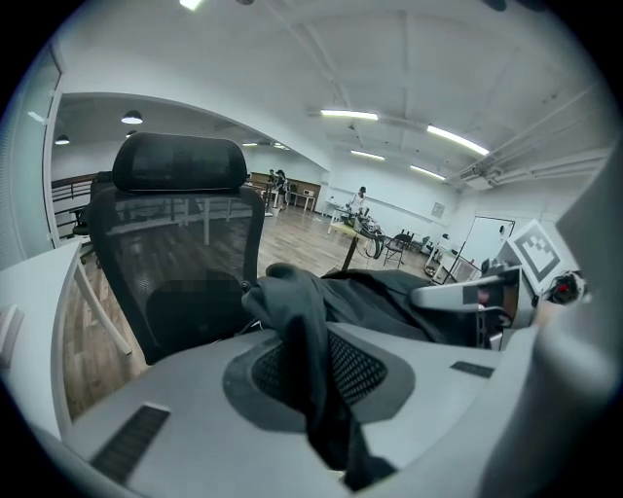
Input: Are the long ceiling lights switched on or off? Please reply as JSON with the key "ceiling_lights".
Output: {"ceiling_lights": "on"}
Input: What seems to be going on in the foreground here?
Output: A piece of dark cloth seems to be being handled near an office chair.
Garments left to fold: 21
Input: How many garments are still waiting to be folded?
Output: 21 garments
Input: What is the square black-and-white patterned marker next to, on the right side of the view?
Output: a device with dark and pale parts
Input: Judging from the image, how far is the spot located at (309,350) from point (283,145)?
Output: ~4.52 meters
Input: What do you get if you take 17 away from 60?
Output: 43
